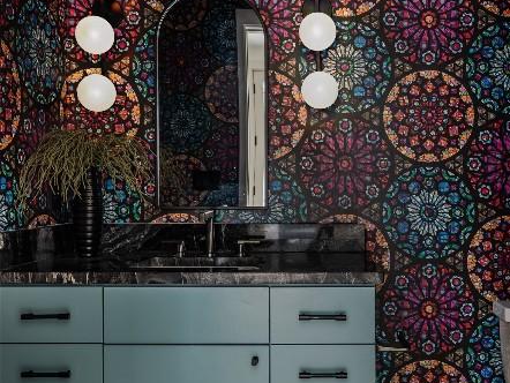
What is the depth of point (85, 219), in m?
2.439
